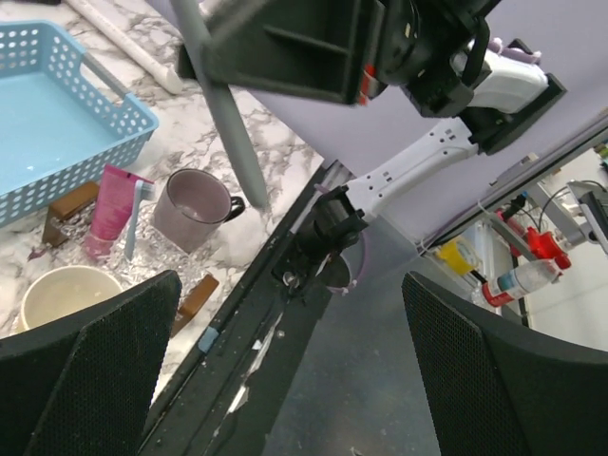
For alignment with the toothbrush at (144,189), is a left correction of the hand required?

Yes

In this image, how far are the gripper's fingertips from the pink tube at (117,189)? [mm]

Close to 289 mm.

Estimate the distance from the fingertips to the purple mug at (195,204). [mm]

About 440 mm straight-line.

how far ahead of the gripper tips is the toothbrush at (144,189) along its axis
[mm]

157 mm in the pointing direction.

